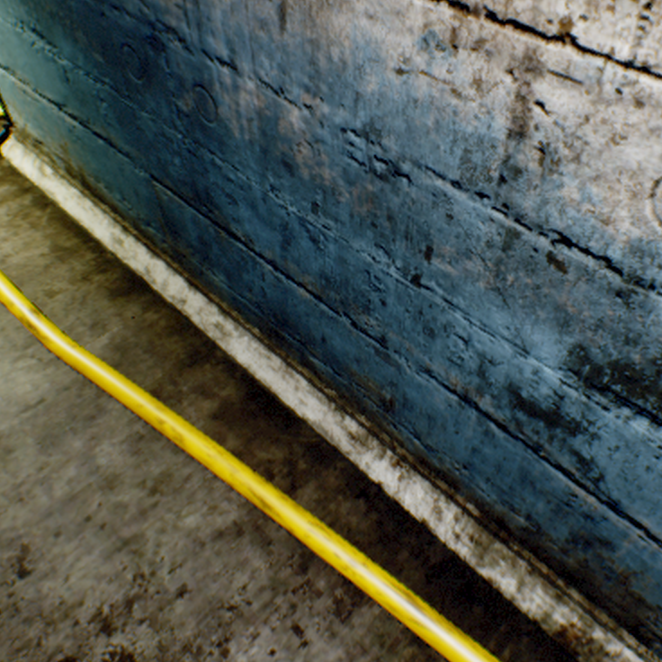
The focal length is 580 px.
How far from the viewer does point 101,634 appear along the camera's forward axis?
1.85 metres

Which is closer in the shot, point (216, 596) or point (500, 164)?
point (500, 164)

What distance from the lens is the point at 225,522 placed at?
2.03 metres

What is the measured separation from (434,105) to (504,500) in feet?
3.78

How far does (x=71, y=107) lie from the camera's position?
2444 millimetres

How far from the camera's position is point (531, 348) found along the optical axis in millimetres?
1214

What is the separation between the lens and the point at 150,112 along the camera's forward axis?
6.32ft

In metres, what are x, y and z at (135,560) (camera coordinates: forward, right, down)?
(1.97, -0.57, 0.67)

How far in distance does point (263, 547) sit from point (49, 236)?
75.1 inches

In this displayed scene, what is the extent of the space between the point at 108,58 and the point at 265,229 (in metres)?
0.82

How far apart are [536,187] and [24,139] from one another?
10.3 feet

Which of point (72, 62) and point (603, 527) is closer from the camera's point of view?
point (603, 527)

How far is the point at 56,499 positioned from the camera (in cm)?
211

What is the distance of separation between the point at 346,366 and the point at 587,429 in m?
0.86

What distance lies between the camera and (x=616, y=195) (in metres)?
0.85

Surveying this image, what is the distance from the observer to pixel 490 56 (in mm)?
870

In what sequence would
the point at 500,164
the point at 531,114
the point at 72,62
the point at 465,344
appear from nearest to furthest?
the point at 531,114
the point at 500,164
the point at 465,344
the point at 72,62

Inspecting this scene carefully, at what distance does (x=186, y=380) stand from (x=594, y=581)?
62.0 inches

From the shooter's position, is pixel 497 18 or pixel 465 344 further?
pixel 465 344

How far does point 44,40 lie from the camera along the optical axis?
2251 millimetres

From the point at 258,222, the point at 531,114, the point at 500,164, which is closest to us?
the point at 531,114

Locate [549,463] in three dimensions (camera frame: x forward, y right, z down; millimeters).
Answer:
(1409, 541, 314)

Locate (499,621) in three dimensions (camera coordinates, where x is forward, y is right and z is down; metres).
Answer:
(1.79, 0.51, 0.84)
